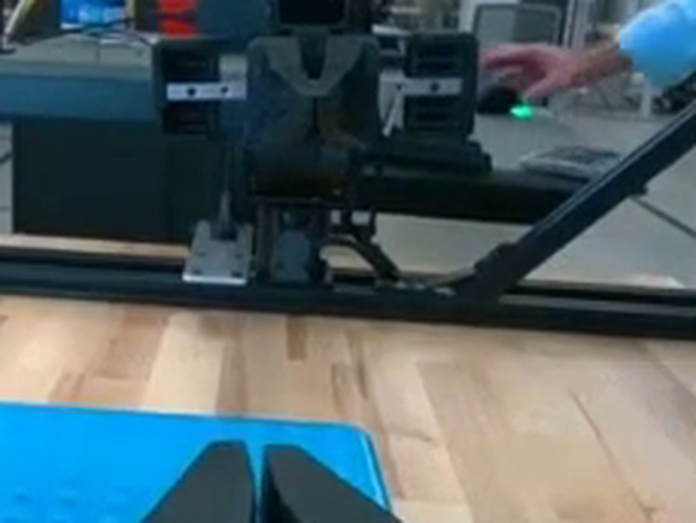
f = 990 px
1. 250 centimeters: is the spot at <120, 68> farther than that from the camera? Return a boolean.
false
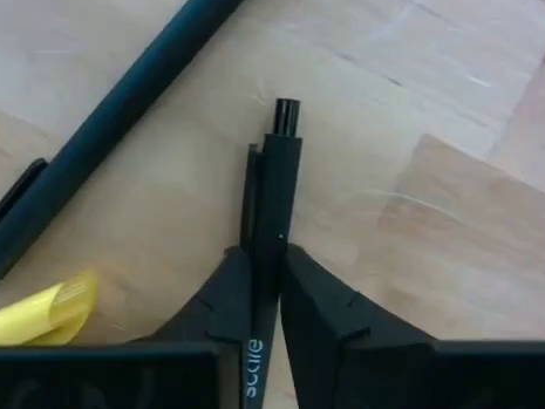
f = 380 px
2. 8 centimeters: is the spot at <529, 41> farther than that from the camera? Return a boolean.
true
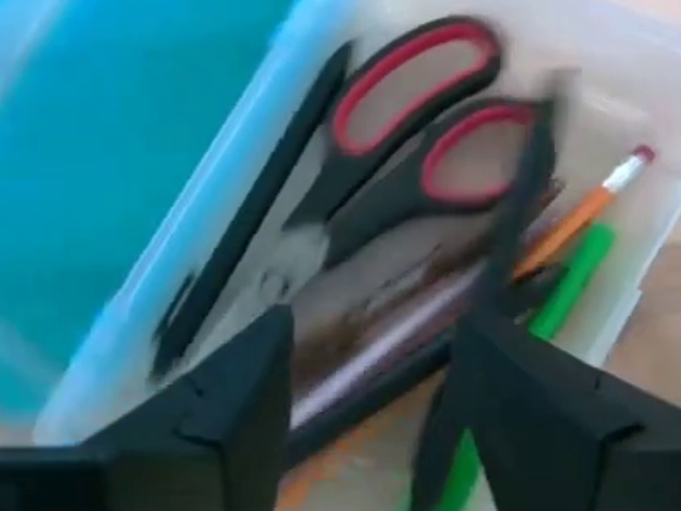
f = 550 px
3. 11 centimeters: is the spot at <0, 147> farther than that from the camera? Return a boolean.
true
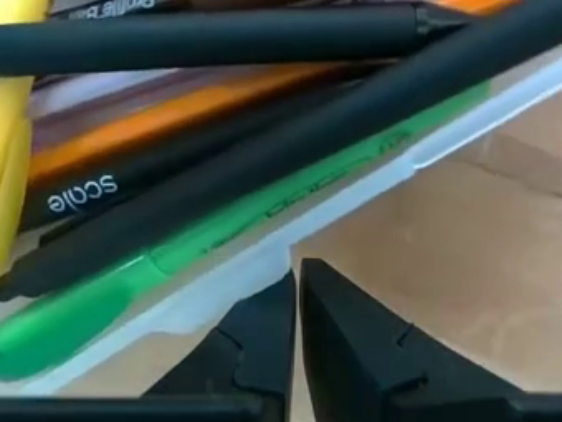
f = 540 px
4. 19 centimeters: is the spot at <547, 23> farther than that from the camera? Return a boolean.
false
